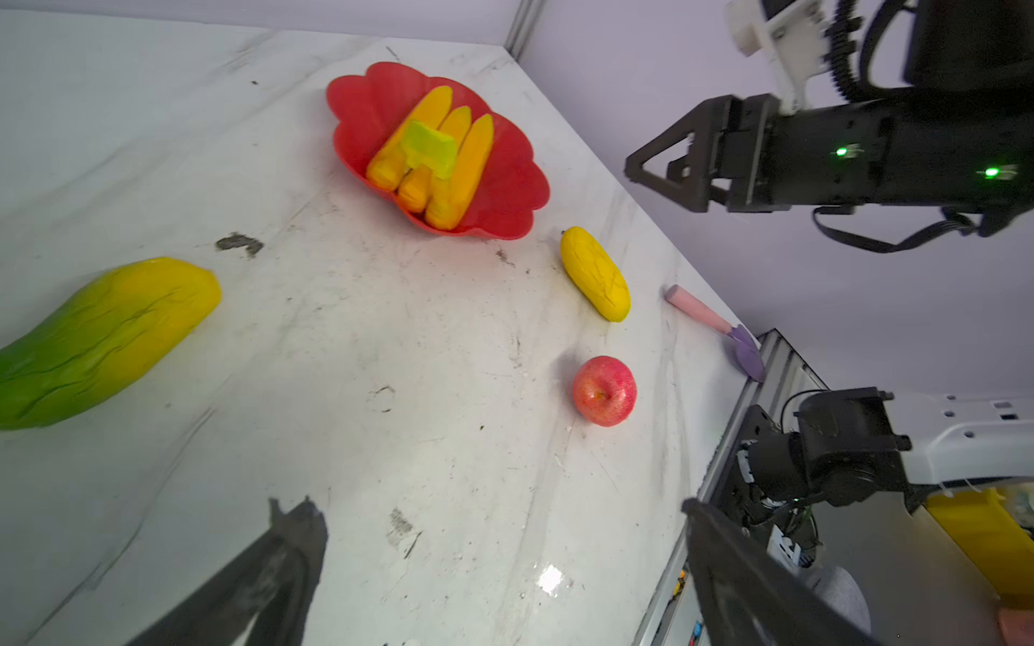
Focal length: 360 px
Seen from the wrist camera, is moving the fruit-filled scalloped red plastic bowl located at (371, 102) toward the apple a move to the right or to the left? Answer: right
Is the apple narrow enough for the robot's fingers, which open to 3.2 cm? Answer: no
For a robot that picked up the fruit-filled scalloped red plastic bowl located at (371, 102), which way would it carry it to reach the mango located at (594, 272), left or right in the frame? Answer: right
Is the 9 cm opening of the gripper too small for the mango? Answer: no
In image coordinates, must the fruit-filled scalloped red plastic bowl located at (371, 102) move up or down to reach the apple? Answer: down
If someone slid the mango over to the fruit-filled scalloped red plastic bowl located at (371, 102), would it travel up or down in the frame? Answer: up
